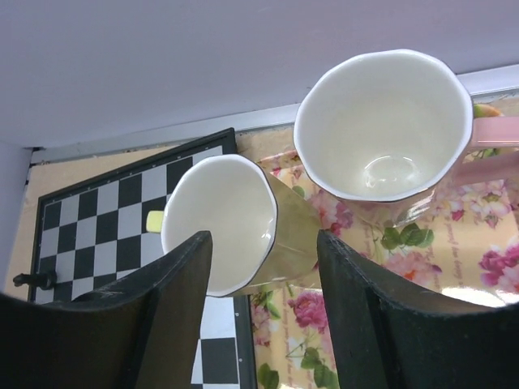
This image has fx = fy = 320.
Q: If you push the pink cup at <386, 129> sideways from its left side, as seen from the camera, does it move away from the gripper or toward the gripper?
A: away from the gripper
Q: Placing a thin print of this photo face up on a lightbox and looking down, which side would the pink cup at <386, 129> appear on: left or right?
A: right
